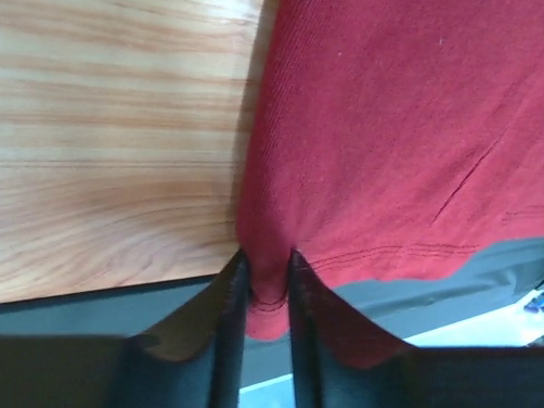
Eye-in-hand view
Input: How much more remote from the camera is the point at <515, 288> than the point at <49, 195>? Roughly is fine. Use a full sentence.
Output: Compared with the point at <49, 195>, the point at <515, 288> is farther from the lens by 25 centimeters.
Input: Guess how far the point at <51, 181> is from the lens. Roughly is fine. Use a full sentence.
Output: The camera's distance to the point at <51, 181> comes out to 9 centimeters.
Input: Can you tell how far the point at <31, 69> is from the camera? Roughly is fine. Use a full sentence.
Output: Measured from the camera, the point at <31, 69> is 7 centimeters away.
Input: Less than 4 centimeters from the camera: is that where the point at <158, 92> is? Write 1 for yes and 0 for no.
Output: 0
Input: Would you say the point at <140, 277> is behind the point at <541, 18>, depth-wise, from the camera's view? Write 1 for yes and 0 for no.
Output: 1
